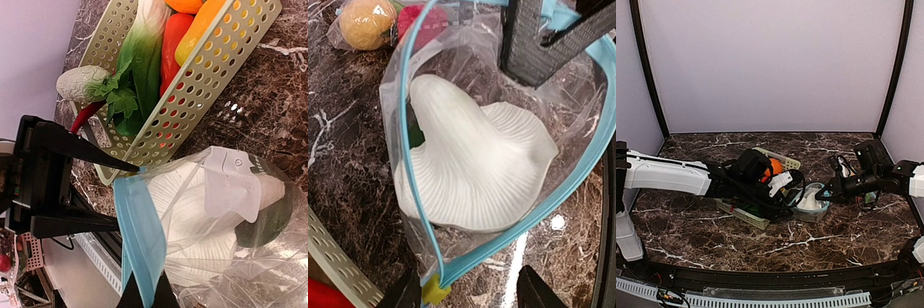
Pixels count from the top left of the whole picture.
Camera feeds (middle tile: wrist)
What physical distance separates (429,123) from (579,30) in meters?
0.07

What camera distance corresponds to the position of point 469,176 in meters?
0.10

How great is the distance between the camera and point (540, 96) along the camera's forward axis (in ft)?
0.32

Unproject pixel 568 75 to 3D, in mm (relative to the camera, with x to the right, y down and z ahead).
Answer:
(47, -35, 91)

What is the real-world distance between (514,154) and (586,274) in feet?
0.65

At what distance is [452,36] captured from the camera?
0.08 metres

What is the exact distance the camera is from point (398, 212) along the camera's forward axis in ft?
0.67

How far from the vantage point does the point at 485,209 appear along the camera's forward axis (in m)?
0.09

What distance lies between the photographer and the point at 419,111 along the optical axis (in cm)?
9.6

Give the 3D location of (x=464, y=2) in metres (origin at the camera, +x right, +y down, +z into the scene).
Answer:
(0.001, -0.056, 0.072)

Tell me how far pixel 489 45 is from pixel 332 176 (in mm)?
198

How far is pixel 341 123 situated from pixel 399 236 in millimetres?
137

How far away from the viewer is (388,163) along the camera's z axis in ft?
0.72

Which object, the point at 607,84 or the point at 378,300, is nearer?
the point at 607,84

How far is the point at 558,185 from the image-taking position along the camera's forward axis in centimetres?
8.9

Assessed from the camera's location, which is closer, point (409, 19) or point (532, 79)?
point (532, 79)
